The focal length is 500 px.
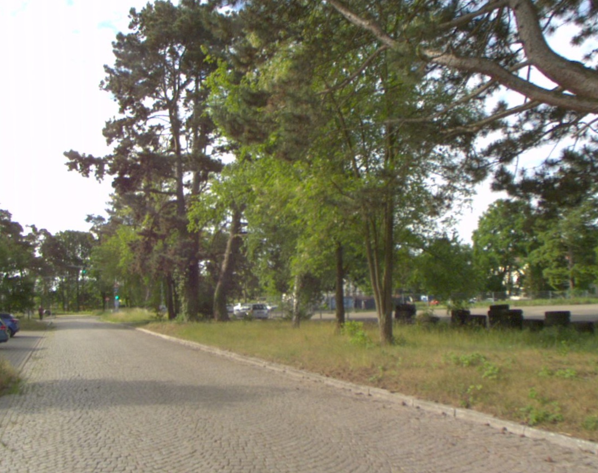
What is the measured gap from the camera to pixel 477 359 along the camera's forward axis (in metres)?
11.2

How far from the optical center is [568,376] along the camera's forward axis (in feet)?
29.4

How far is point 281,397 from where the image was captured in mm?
8714

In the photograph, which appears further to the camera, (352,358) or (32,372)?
(32,372)

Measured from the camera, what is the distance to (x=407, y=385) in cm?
872

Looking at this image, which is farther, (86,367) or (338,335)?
(338,335)

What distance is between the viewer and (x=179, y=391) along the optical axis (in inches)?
363

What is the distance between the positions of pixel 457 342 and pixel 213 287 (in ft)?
82.1

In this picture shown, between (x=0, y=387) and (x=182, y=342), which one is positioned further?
(x=182, y=342)

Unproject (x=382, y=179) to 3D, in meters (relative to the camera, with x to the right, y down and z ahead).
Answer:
(1.55, -1.07, 10.56)

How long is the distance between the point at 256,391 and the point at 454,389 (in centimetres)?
360

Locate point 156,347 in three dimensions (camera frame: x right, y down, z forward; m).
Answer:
(-5.83, 4.45, 19.13)

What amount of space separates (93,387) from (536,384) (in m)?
8.23

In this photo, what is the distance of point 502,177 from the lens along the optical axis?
1390 centimetres

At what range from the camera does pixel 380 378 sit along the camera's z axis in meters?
9.52

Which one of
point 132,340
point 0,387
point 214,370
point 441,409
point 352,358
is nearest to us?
point 441,409

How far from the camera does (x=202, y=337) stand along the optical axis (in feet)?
66.8

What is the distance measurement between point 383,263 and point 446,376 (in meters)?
5.44

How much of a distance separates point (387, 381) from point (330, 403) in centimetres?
142

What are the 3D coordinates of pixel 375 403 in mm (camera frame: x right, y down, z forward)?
(1217, 2809, 8278)

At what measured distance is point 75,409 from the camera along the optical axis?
300 inches

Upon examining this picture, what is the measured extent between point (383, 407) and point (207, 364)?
22.8ft

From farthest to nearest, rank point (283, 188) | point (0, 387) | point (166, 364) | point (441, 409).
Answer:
point (283, 188) > point (166, 364) > point (0, 387) > point (441, 409)
